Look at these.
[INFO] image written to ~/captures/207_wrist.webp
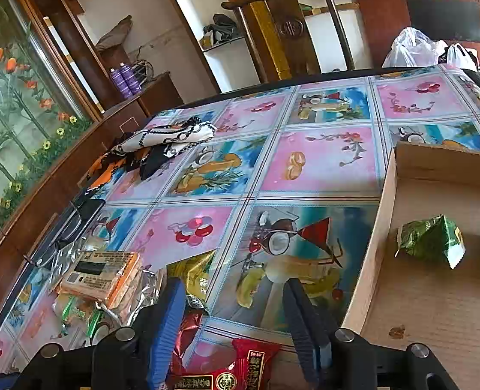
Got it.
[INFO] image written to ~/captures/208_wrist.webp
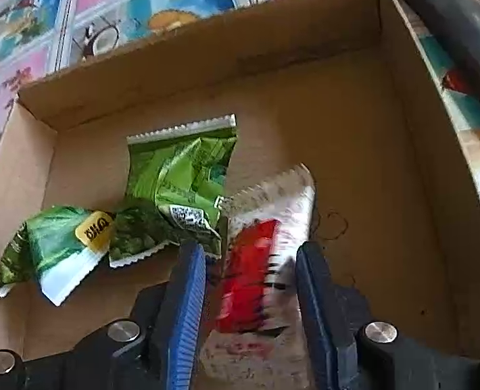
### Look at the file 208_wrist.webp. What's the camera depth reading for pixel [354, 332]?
8.1 cm.

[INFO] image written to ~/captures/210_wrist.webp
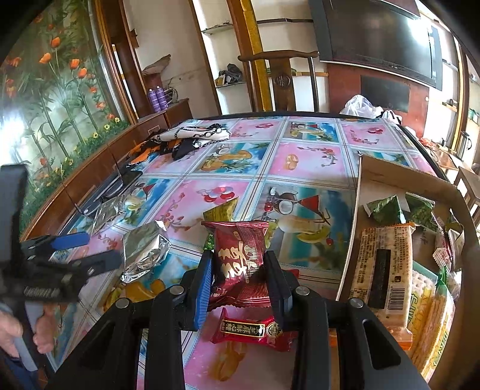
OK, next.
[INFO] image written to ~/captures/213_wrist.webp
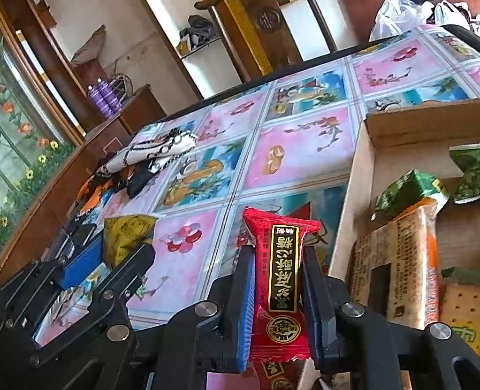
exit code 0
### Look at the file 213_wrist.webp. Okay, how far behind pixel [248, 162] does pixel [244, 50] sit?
By about 99.4 cm.

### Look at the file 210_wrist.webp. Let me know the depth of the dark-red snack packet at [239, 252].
Its depth is about 10.8 cm.

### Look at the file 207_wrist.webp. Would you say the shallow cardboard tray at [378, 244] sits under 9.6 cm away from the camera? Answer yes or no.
no

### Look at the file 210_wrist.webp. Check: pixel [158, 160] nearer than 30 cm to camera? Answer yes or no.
no

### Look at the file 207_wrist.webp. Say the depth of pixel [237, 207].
Roughly 28.7 cm from the viewpoint.

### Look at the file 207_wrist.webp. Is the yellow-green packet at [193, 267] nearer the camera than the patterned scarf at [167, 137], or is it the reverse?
the yellow-green packet

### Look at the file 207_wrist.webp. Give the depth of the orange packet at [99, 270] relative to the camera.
Its depth is about 23.0 cm.

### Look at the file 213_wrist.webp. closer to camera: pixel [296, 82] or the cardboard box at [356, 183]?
That would be the cardboard box at [356, 183].

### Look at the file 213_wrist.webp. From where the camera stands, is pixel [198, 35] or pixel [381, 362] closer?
I'd say pixel [381, 362].

